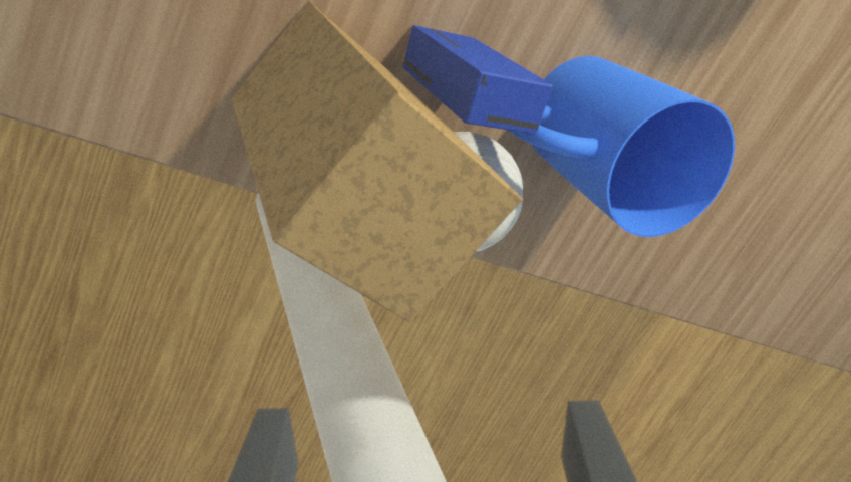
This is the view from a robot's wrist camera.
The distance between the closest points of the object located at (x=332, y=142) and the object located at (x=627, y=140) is 1.6 in.
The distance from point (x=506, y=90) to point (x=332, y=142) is 3.8 in.
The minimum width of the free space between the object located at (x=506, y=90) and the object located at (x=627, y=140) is 0.3 in.
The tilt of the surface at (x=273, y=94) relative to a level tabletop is 90°.
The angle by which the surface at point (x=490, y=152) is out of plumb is 25°.
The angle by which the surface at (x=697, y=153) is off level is 89°.
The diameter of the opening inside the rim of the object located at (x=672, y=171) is 2.8 in.
